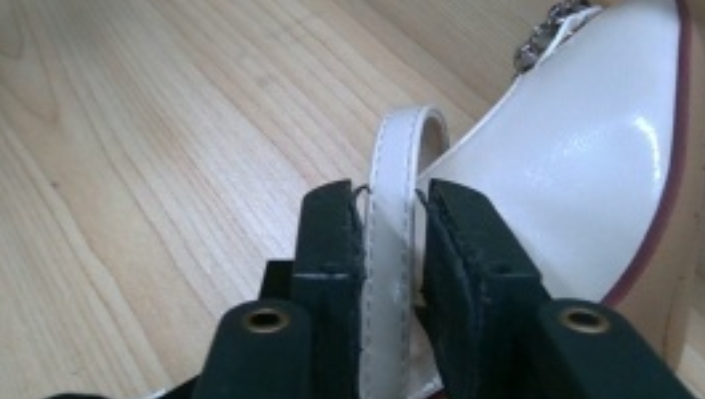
point 94,86 distance from lens: 0.210 metres
depth of point 373,355: 0.093 metres
farther item, point 661,78 vs point 379,14: point 379,14
point 347,285 camera distance: 0.076 metres
point 107,115 camera depth: 0.203 metres
Distance (point 379,14, point 347,285): 0.184 metres
point 192,232 camera range: 0.177 metres
